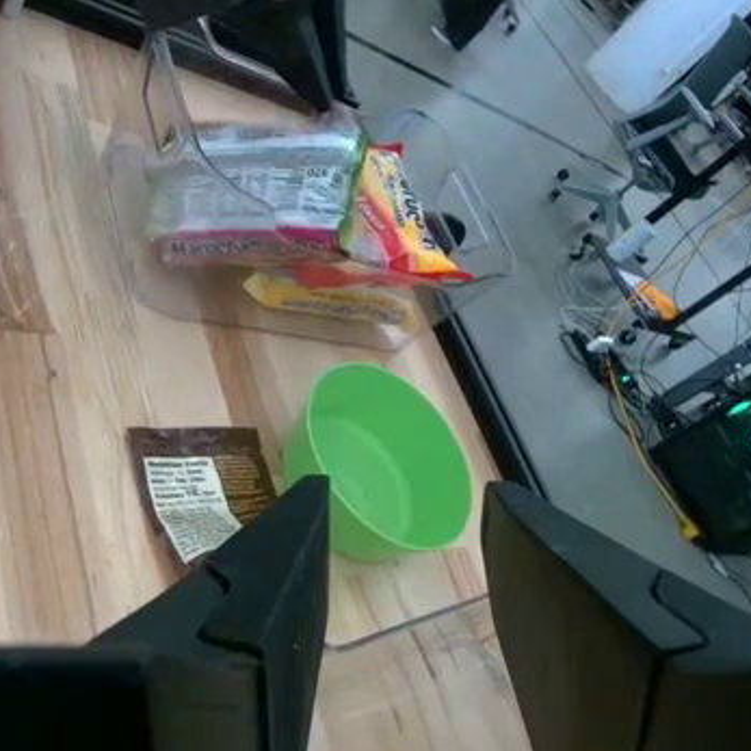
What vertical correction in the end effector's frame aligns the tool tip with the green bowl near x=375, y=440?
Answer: down by 13.7 centimetres
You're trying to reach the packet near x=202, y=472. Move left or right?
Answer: left
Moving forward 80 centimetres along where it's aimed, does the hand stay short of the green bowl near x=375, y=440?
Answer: no
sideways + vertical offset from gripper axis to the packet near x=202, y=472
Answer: left by 8.6 centimetres, then down by 11.5 centimetres
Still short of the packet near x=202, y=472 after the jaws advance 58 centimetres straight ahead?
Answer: no
